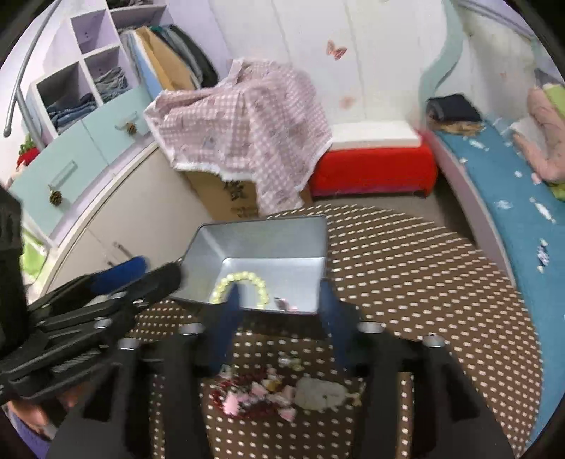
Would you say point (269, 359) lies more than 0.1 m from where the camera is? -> Yes
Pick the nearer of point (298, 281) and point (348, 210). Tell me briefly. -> In the depth comparison of point (298, 281) and point (348, 210), the closer one is point (298, 281).
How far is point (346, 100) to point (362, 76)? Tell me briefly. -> Point (362, 76) lies at a distance from point (346, 100) of about 0.194 m.
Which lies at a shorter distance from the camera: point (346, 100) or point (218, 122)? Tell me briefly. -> Of point (346, 100) and point (218, 122), nearest the camera position is point (218, 122).
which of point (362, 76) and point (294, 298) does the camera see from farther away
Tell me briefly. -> As for point (362, 76) and point (294, 298), the farther away is point (362, 76).
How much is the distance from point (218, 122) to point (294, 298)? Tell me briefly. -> The straight-line distance between point (218, 122) and point (294, 298) is 0.652 m.
